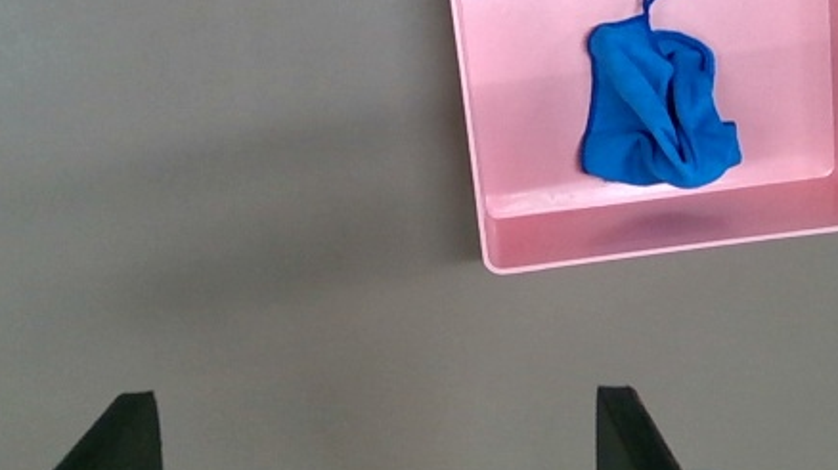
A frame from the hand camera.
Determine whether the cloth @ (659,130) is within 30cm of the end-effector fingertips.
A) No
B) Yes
A

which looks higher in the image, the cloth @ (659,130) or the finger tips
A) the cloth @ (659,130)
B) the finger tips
A

